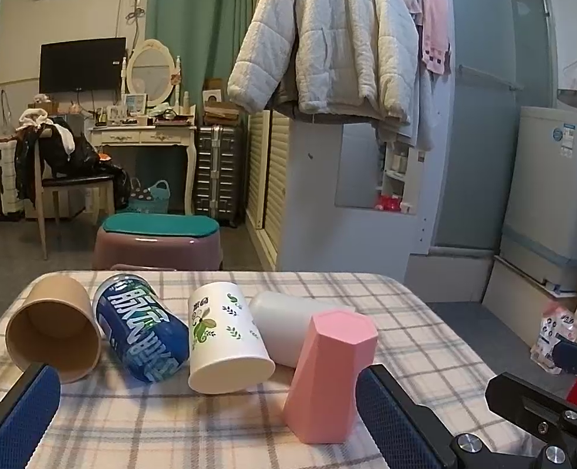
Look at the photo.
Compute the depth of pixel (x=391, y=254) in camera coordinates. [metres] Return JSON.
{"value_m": 1.55}

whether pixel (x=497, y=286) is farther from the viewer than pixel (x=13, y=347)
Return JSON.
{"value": true}

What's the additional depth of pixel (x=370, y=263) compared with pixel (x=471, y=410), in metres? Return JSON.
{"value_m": 1.24}

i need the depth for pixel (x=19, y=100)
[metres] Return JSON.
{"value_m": 2.25}

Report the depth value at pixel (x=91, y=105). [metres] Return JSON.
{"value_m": 2.40}

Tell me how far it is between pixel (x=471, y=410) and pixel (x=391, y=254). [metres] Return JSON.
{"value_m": 1.28}

